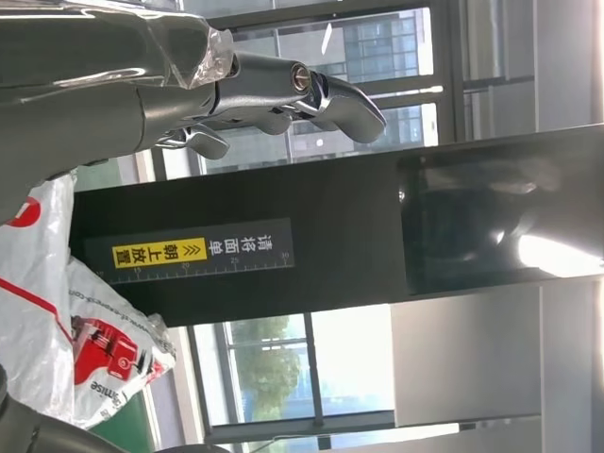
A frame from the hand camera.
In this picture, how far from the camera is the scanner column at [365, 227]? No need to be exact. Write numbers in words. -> thirty-nine centimetres
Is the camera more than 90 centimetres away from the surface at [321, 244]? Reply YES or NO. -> NO
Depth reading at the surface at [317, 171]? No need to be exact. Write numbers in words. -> thirty-eight centimetres
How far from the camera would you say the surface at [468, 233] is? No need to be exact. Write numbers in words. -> thirty-nine centimetres
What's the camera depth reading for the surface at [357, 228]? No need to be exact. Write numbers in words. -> thirty-nine centimetres
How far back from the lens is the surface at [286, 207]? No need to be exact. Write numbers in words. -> thirty-nine centimetres
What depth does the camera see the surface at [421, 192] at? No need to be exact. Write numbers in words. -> thirty-nine centimetres
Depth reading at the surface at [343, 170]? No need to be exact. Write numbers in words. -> thirty-eight centimetres
